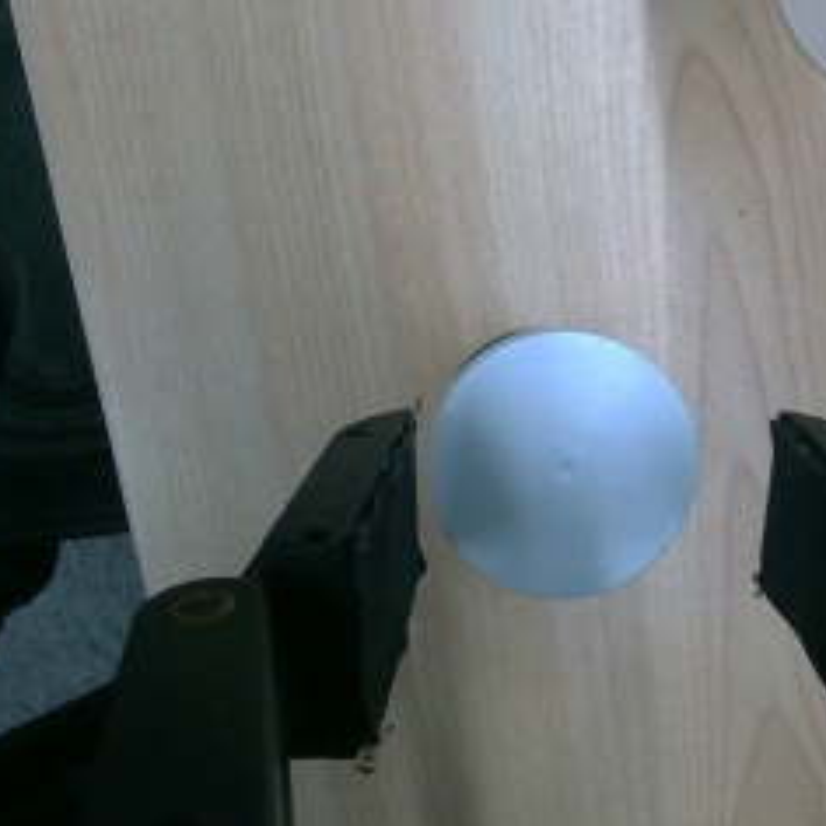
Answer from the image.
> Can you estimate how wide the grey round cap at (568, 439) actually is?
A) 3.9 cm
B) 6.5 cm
A) 3.9 cm
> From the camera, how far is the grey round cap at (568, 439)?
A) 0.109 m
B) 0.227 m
A) 0.109 m
